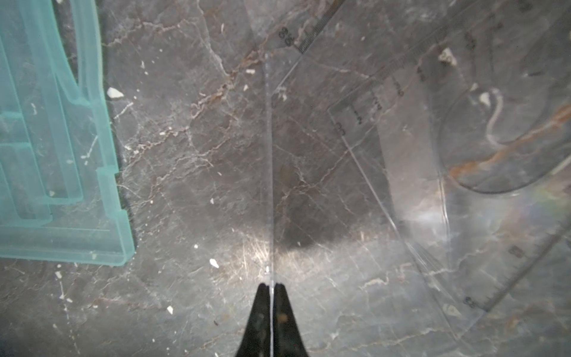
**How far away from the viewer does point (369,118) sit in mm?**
94 millimeters

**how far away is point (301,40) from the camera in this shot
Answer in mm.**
90 millimeters

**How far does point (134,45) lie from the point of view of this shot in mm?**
99 millimeters

